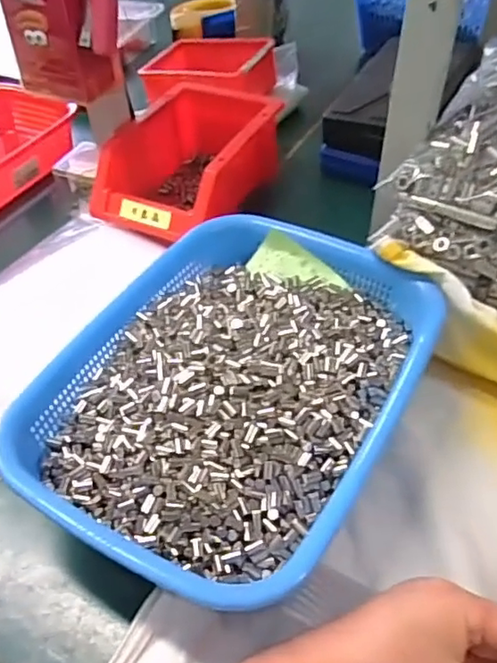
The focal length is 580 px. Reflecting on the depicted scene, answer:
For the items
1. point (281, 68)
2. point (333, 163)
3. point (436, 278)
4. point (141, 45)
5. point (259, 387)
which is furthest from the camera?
point (141, 45)

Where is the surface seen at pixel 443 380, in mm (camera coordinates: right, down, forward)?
(148, 38, 451)

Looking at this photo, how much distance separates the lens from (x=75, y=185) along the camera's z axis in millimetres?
593

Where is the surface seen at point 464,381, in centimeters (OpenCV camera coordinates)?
(16.4, 3.9, 45.1)

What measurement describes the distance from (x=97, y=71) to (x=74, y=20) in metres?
0.05

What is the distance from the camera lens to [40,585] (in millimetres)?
351

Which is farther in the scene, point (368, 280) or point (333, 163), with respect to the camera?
point (333, 163)

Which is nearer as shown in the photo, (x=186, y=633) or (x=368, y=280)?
(x=186, y=633)

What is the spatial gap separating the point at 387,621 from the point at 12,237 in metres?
0.56

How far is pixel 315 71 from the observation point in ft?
2.89

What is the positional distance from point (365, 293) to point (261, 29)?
1.704 ft

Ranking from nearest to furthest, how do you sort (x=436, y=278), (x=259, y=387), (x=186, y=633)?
(x=186, y=633), (x=259, y=387), (x=436, y=278)

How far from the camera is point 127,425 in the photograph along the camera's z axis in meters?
0.36

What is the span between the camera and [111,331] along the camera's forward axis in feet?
1.35

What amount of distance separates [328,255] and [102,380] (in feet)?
0.66

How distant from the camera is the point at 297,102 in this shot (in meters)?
0.75

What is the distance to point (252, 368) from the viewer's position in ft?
1.23

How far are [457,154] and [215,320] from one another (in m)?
0.21

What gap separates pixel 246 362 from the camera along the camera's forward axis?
0.38 meters

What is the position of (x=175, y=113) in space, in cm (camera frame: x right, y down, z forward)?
(-7.8, -22.8, 63.9)

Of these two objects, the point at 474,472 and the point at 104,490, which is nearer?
the point at 104,490

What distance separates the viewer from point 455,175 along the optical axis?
42.2cm

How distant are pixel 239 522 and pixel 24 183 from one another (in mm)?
479
